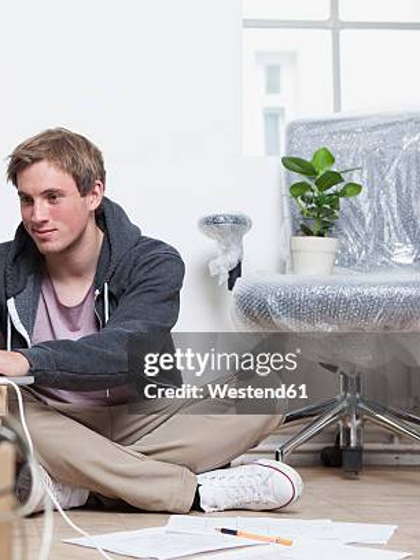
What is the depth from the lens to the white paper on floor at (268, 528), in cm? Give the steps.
Edge pixels: (168, 520), (393, 535)
Actual size across the line of sight ≈ 38.4 cm
Size in the image = √((393 - 168)² + (535 - 520)²) = 225 px
Focal length ≈ 1080 px
Distance from the camera = focal length · actual size / size in the image = 1080 · 38.4 / 225 = 184.3 cm
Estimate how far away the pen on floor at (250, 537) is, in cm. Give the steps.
Edge pixels: (217, 530), (292, 543)
Actual size across the line of sight ≈ 12.1 cm
Size in the image = √((292 - 217)² + (543 - 530)²) = 76 px
Distance from the camera = focal length · actual size / size in the image = 1080 · 12.1 / 76 = 171.9 cm
